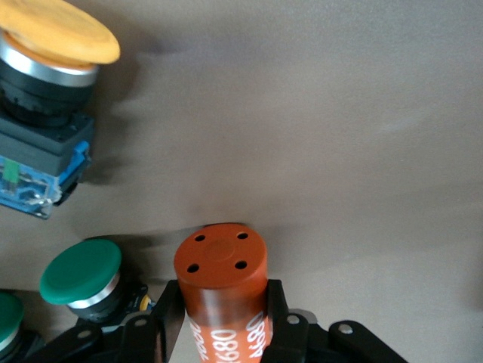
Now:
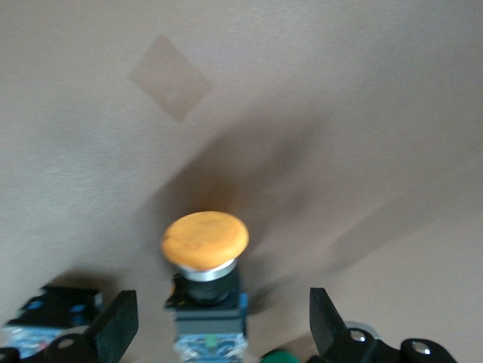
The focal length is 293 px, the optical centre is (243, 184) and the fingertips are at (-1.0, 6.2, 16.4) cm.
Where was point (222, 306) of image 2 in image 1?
[43, 131]
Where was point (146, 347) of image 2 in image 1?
out of view
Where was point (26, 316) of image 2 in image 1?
out of view
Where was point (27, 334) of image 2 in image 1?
out of view
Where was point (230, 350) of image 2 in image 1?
[36, 197]
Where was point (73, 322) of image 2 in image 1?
out of view
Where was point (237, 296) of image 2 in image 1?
[72, 133]
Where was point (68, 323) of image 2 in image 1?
out of view
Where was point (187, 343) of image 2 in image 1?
out of view
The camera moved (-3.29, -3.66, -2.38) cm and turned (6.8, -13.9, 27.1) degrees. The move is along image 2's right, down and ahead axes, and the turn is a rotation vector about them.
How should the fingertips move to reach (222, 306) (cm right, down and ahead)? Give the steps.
Same point in image 1: (43, 131)
Lens distortion: small
Without the rotation = (43, 131) rotated by (-6.8, 13.9, -27.1) degrees = (137, 239)
Parallax in x = 137 − 222 = -85 px
Pixels from centre = 137 − 243 = -106 px
Depth = (focal length × move right − pixels from centre × move ahead) / parallax = (293 × (-3.29) − (-106) × (-2.38)) / (-85) = (-963.97 − 252.28) / (-85) = -1216.25 / (-85) = 14.3 cm
Right of the camera = (x − centre x) × depth / focal length = (222 − 243) × 14.3 / 293 = -1.0 cm
Down from the camera = (y − centre y) × depth / focal length = (306 − 184) × 14.3 / 293 = 6.0 cm
From the fingertips = (right, down, depth) − fingertips = (-1.0, 6.0, 14.3) − (-1.0, 6.2, 16.4) = (0.0, -0.2, -2.1) cm
Is that point where the fingertips would close? yes
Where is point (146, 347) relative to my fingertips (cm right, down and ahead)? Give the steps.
Same point in image 1: out of view, so can't triangulate
Depth by eye ≈ 18.7 cm
Right of the camera = (x − centre x) × depth / focal length = (146 − 243) × 18.7 / 293 = -6.2 cm
Down from the camera = (y − centre y) × depth / focal length = (347 − 184) × 18.7 / 293 = 10.4 cm
From the fingertips = (right, down, depth) − fingertips = (-6.2, 10.4, 18.7) − (-1.0, 6.2, 16.4) = (-5.2, 4.2, 2.3) cm
Is that point where the fingertips would close? no
